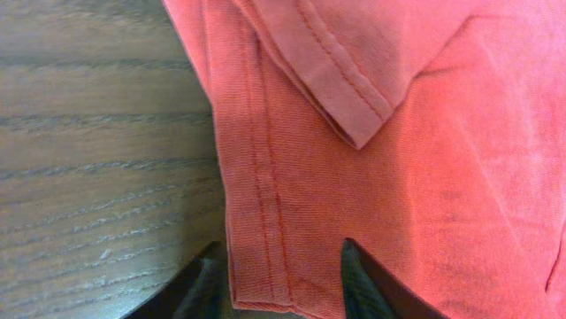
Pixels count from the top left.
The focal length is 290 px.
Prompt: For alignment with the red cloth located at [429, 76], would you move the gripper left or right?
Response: right

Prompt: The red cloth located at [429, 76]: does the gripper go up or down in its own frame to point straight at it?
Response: up

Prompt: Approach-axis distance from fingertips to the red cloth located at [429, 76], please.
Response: approximately 3.6 centimetres

